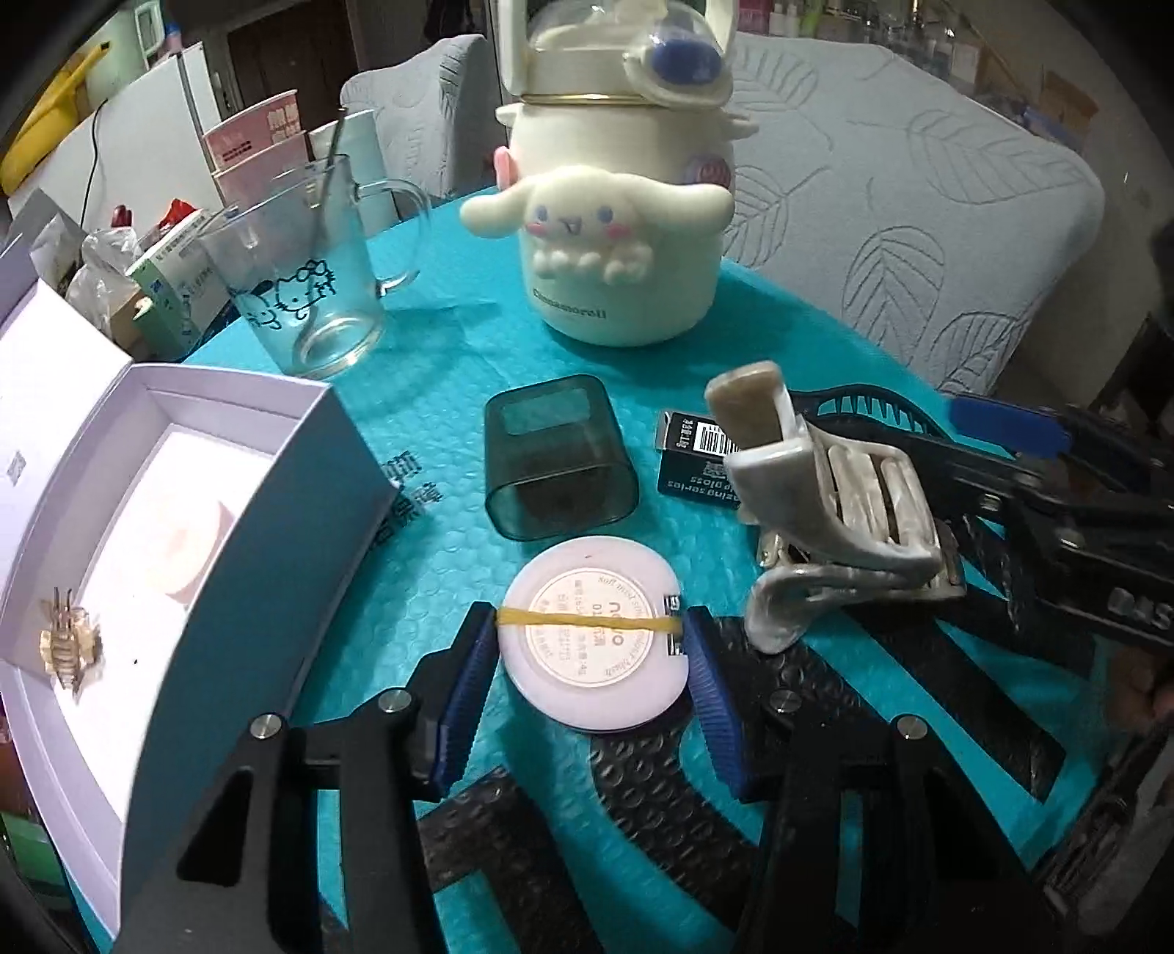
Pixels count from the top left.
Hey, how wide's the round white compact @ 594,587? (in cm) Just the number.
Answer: 4.8
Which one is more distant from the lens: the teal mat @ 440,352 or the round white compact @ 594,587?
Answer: teal mat
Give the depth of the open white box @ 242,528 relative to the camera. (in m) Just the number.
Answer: 0.097
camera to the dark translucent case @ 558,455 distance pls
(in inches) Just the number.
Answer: 5.2
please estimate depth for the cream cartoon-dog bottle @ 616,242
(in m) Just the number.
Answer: 0.136
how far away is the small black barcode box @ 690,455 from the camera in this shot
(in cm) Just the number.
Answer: 14.2
